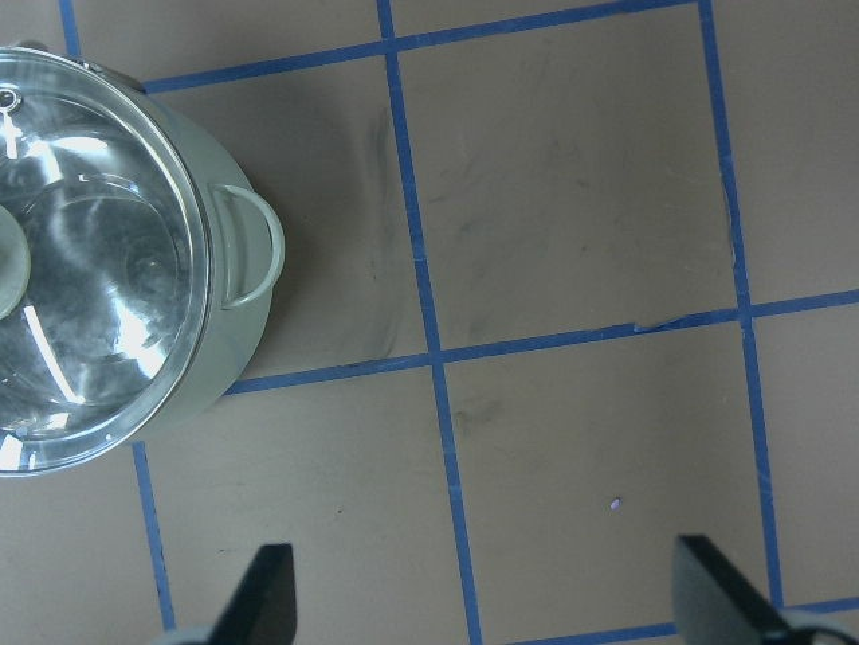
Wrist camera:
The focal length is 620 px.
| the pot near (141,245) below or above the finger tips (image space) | Above. |
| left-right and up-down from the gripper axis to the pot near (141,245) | Left by 0.215m, then up by 0.086m. |
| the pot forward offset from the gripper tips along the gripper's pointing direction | 0.280m. |
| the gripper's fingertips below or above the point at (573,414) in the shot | Below. |
